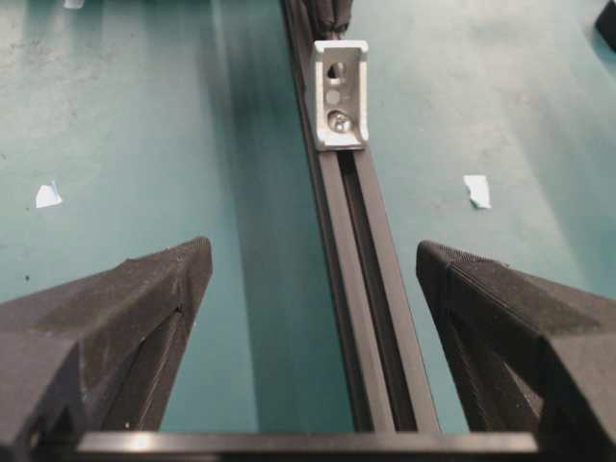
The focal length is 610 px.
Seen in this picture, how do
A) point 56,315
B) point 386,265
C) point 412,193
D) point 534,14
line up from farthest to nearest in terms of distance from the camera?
point 534,14, point 412,193, point 386,265, point 56,315

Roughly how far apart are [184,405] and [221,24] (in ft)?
0.636

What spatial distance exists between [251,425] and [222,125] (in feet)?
0.434

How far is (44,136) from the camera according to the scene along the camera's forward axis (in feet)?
0.837

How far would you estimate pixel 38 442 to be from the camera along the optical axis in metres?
0.083

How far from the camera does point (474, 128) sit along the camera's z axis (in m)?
0.290

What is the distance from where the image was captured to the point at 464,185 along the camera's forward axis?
10.61 inches

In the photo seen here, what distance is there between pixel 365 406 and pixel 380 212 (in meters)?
0.068

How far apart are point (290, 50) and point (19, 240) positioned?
0.449 ft

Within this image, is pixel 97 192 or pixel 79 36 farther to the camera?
pixel 79 36

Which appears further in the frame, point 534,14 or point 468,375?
point 534,14

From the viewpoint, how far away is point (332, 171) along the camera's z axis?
216mm

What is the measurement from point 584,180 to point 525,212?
39 millimetres

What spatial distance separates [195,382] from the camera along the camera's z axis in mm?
205

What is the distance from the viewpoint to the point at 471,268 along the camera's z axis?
134 mm

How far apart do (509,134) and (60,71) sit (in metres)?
0.210

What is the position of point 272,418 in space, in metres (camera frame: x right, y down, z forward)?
(-0.008, 0.063, 0.201)

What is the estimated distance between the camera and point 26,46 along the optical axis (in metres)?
0.283

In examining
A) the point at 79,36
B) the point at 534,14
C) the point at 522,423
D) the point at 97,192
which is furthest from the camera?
the point at 534,14

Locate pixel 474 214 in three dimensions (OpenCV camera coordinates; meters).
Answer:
(0.075, -0.006, 0.261)

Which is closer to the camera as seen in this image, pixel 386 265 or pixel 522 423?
pixel 522 423

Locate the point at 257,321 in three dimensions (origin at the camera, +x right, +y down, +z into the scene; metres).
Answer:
(-0.015, 0.034, 0.220)

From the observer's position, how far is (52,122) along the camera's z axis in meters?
0.259
